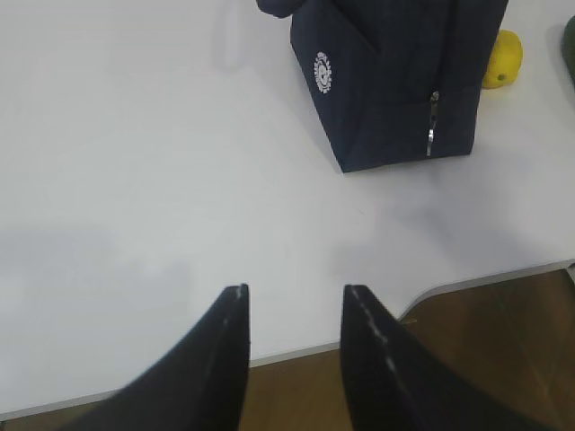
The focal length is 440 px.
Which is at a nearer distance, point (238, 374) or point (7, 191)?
point (238, 374)

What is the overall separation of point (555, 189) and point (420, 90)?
175 millimetres

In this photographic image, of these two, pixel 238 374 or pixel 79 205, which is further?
pixel 79 205

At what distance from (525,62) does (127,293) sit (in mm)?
478

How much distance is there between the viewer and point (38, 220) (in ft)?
1.314

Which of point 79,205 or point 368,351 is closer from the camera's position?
point 368,351

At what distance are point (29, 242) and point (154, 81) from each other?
0.215 m

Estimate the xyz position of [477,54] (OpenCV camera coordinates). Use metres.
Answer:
(0.139, -0.108, 0.328)

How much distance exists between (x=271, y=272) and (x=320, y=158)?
129 mm

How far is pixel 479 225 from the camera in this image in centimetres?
38.8

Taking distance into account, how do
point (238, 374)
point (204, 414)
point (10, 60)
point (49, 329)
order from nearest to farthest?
point (204, 414)
point (238, 374)
point (49, 329)
point (10, 60)

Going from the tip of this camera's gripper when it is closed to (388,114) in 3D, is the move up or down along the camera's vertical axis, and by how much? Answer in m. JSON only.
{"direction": "up", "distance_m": 0.104}

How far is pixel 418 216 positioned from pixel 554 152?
0.156 metres

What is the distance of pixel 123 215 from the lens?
0.403m

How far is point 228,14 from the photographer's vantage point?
56.6cm

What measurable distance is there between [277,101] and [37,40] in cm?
31.0

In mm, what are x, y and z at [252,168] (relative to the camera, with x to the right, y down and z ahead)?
(-35, -32, 430)

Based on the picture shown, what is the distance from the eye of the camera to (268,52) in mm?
523

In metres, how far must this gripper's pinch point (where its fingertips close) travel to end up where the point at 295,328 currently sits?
0.235

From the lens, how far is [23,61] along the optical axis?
519mm

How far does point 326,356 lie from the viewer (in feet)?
1.120

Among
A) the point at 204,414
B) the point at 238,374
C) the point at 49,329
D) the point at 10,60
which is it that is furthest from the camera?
the point at 10,60

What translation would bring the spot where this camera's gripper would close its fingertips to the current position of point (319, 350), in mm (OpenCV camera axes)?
(21, 79, 217)

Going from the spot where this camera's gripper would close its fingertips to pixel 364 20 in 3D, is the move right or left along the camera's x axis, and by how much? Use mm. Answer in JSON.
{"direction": "right", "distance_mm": 53}

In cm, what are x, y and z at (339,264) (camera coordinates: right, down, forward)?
(4.3, 5.4, 37.3)

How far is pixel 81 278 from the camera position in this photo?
14.61 inches

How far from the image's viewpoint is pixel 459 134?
15.53 inches
